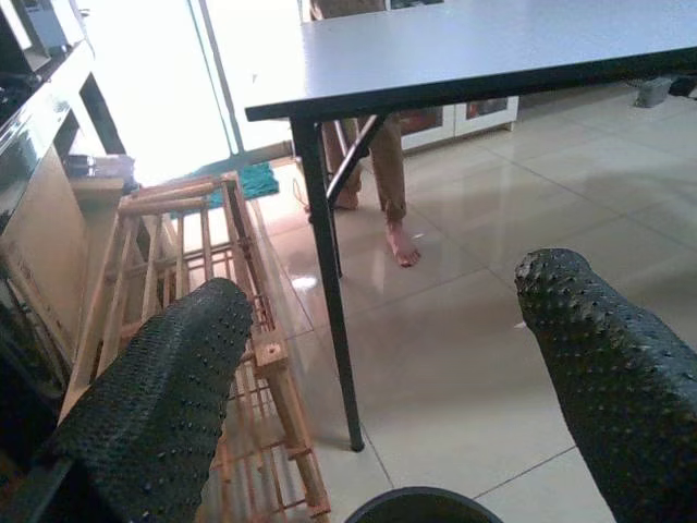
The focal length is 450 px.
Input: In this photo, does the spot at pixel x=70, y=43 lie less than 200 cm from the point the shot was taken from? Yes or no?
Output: Yes.
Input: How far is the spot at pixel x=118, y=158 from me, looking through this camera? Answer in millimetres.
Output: Roughly 1066 mm.
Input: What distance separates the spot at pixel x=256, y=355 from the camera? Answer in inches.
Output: Roughly 20.1 in.
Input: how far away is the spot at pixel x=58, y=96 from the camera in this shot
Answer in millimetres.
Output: Roughly 856 mm.
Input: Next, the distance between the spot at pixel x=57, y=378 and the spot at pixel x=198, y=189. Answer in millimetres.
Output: Roughly 435 mm.
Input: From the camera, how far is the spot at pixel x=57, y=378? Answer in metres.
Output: Roughly 0.502 m.
